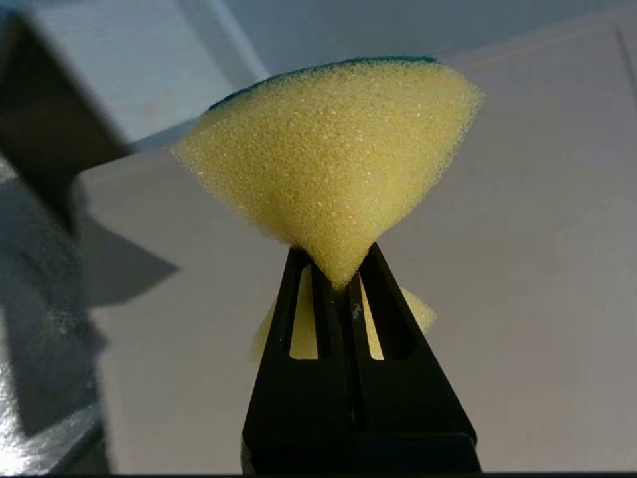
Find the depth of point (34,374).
0.474 m.
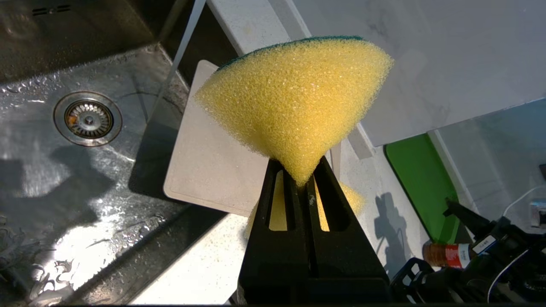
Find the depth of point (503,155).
0.899 m.
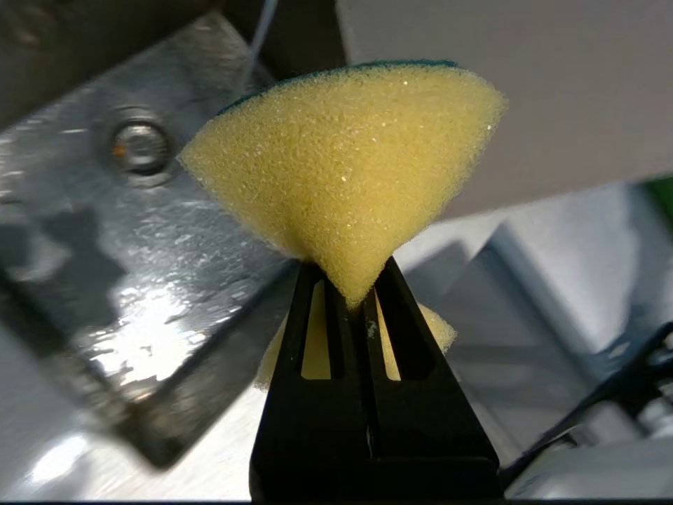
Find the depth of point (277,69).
0.711 m.
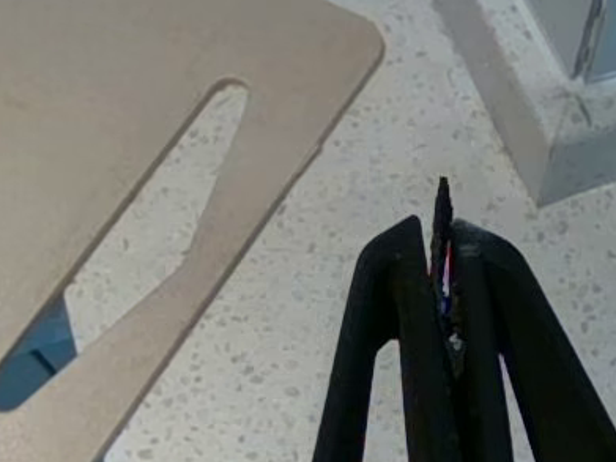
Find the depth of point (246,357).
0.343 m.
